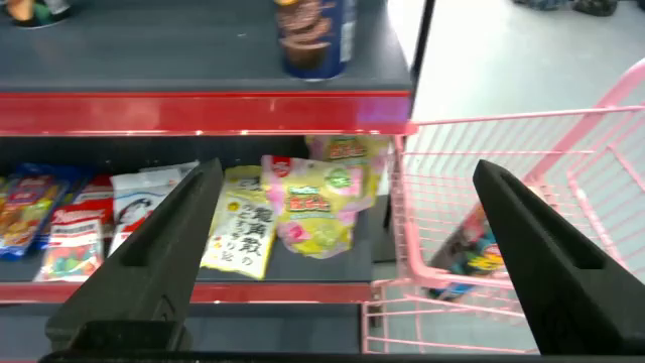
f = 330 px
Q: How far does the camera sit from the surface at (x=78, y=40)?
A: Approx. 400 mm
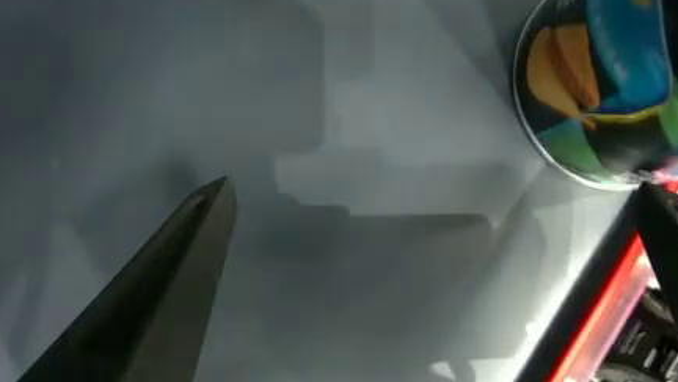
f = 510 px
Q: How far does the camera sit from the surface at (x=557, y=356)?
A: Approx. 150 mm
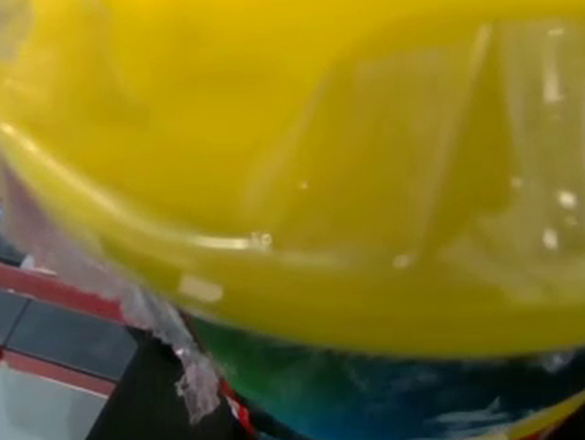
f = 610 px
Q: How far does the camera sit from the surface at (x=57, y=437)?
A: Approx. 1216 mm
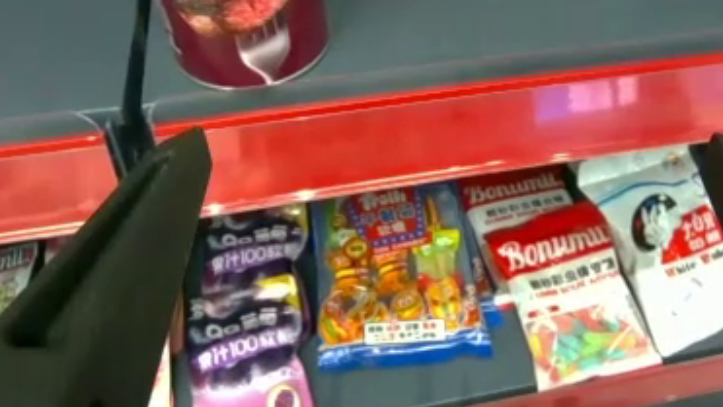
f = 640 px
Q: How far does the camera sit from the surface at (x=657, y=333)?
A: Approx. 606 mm
